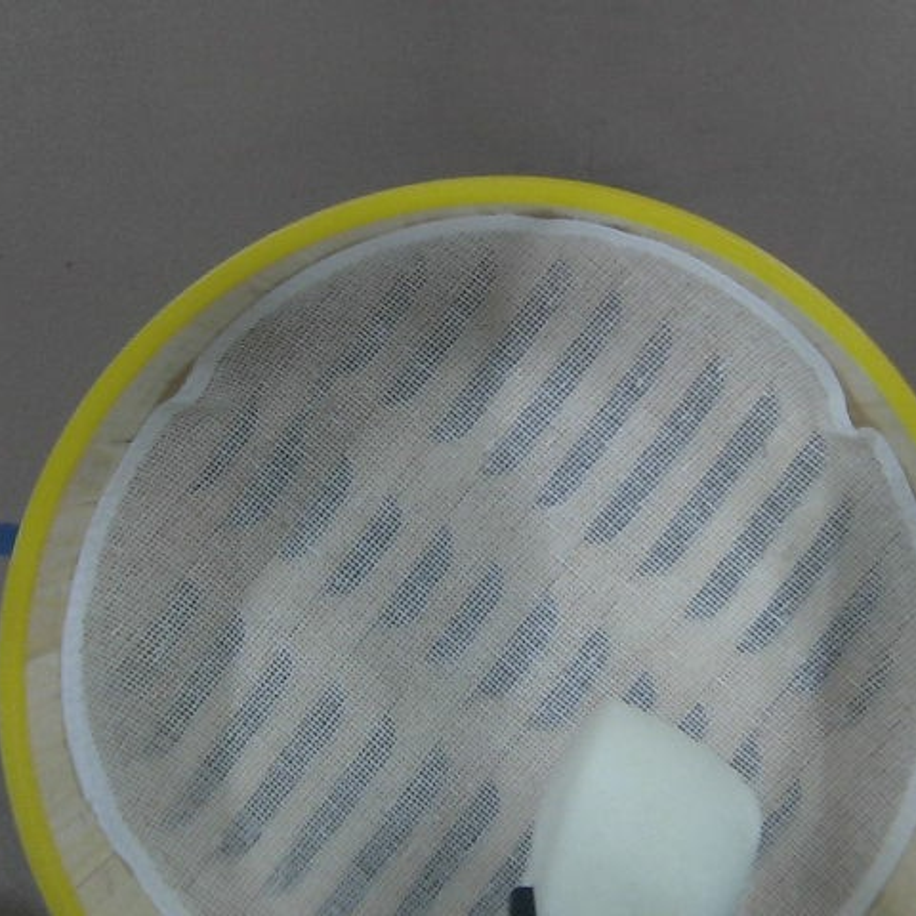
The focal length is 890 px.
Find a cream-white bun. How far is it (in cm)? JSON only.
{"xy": [645, 821], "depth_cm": 16.3}
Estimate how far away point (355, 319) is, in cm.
22.4
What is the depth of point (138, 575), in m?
0.224
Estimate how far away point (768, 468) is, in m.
0.225
